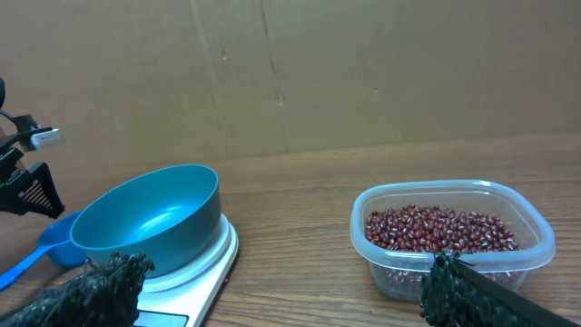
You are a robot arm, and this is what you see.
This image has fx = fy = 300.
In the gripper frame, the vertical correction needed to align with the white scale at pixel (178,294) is 184 millimetres down.
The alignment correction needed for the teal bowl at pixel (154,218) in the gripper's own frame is 188 millimetres to the left and 171 millimetres down.
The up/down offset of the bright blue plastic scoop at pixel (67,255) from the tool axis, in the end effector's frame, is 216 millimetres down.
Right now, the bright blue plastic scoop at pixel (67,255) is 447 millimetres from the gripper tips.
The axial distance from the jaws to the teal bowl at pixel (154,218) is 267 millimetres.
